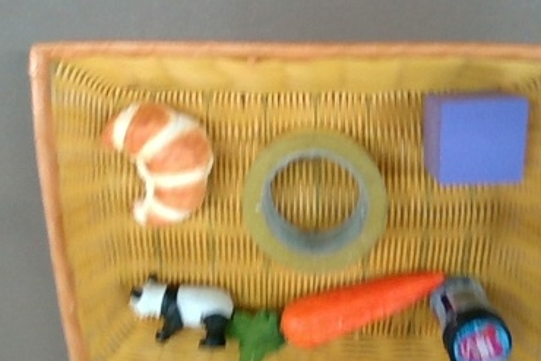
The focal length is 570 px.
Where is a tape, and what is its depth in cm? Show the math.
Pixel: (304, 250)
Edge pixels: (243, 200), (386, 200)
Span in pixels = 386 - 243 = 143 px
Real span ≈ 11.0 cm
Depth = focal length · real span / span in pixels = 570 · 11.0 / 143 = 43.8 cm
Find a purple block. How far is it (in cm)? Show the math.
Pixel: (474, 133)
Edge pixels: (476, 94), (476, 183)
Span in pixels = 183 - 94 = 89 px
Real span ≈ 6.4 cm
Depth = focal length · real span / span in pixels = 570 · 6.4 / 89 = 41.0 cm
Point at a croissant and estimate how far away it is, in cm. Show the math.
Pixel: (164, 142)
Edge pixels: (140, 104), (188, 217)
Span in pixels = √((188 - 140)² + (217 - 104)²) = 123 px
Real span ≈ 9.6 cm
Depth = focal length · real span / span in pixels = 570 · 9.6 / 123 = 44.5 cm
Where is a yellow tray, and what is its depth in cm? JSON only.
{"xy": [506, 236], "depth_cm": 47.4}
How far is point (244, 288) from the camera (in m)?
0.507
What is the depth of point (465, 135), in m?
0.403
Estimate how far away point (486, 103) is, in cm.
39.7
